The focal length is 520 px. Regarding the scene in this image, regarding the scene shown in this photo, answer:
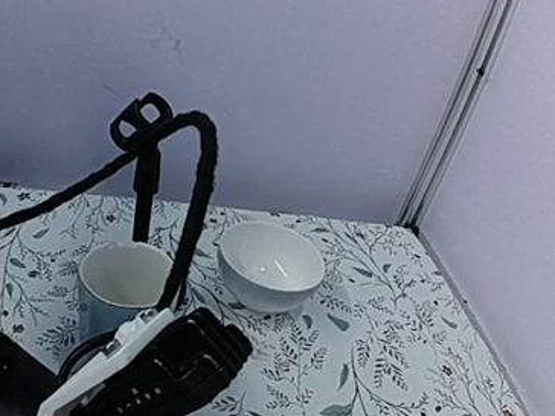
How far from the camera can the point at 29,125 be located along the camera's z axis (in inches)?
26.46

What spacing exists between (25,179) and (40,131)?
0.084 m

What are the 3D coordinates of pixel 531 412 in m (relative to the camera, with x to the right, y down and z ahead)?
(0.310, 0.238, 0.543)

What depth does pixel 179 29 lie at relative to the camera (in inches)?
25.48

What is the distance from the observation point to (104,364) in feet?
0.486

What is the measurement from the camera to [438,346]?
58.7 cm

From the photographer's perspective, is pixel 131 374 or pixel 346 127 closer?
pixel 131 374

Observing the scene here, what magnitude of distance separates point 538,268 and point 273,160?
411 mm

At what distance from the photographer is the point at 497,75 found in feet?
2.332

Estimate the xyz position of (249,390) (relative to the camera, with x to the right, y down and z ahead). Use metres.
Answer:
(-0.025, 0.170, 0.463)

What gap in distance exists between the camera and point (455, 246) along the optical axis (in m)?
0.773

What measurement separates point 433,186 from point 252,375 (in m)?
0.500

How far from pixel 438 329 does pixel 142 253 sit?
0.382 meters

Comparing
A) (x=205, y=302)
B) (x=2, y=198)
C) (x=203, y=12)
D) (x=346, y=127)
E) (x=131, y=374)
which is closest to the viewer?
(x=131, y=374)

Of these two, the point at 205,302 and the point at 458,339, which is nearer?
the point at 205,302

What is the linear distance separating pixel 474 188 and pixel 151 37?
1.656 ft

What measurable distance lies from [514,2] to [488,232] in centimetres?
33.9

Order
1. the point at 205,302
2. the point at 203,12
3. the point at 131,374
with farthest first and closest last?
the point at 203,12 → the point at 205,302 → the point at 131,374

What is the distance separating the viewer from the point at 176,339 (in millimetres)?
150

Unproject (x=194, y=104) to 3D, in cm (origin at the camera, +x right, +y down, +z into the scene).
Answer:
(-11.4, -14.5, 71.0)

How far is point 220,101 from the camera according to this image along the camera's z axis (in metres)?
0.716

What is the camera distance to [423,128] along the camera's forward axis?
2.644ft

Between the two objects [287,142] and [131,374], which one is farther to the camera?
[287,142]
